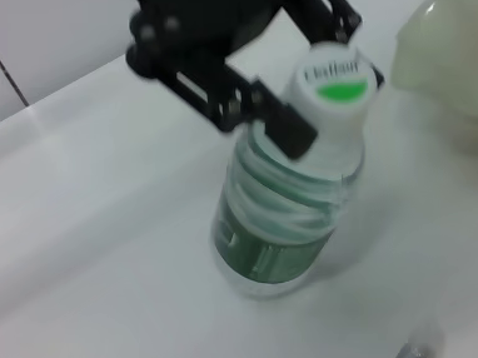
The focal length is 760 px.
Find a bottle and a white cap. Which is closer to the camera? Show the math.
Bottle: at (280, 207), depth ≈ 33.4 cm
White cap: at (333, 86), depth ≈ 30.2 cm
Compare the depths: 30.2 < 33.4
Answer: white cap
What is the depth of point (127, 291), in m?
0.478
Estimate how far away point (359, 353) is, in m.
0.362
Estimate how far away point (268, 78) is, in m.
0.673
